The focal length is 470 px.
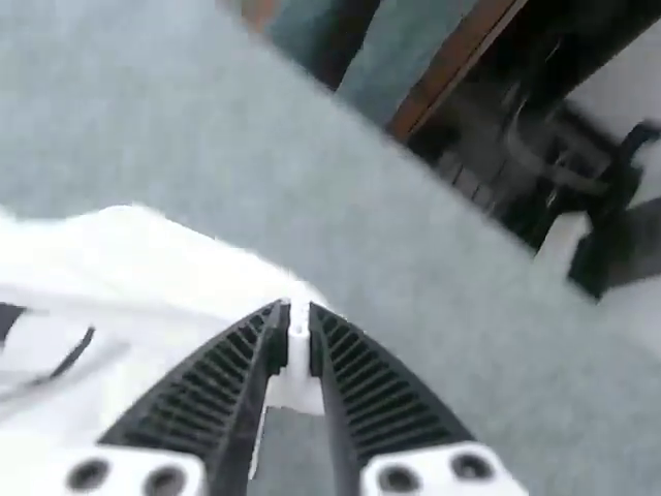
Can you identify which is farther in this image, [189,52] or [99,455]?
[189,52]

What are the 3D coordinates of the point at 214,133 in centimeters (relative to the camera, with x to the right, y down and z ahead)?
(-7.3, -7.1, 31.1)

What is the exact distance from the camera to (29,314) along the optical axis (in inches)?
9.25

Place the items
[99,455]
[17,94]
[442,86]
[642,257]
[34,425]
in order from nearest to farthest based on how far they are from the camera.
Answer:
1. [99,455]
2. [34,425]
3. [17,94]
4. [642,257]
5. [442,86]

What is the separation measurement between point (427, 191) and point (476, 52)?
2.913ft

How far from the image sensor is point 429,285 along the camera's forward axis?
1.045 ft

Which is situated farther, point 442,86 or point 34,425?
point 442,86

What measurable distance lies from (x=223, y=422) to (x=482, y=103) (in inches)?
56.84

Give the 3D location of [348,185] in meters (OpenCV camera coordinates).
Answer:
(0.017, -0.039, 0.328)

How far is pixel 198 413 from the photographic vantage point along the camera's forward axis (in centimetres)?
8.8

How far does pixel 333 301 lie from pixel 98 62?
0.215 m

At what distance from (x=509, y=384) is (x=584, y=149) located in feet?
4.384

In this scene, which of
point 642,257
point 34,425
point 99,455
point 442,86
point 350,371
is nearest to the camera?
point 99,455

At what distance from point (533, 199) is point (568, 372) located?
1054mm

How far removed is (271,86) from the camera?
0.339m

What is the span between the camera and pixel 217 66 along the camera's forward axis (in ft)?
1.086

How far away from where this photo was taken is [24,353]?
0.750ft

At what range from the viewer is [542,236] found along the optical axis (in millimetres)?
1186

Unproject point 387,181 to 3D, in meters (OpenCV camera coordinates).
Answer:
(0.046, -0.044, 0.340)

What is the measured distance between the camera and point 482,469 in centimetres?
7.5

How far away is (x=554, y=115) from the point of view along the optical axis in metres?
1.438

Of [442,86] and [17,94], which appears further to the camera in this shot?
[442,86]

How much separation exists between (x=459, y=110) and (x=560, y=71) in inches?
11.97
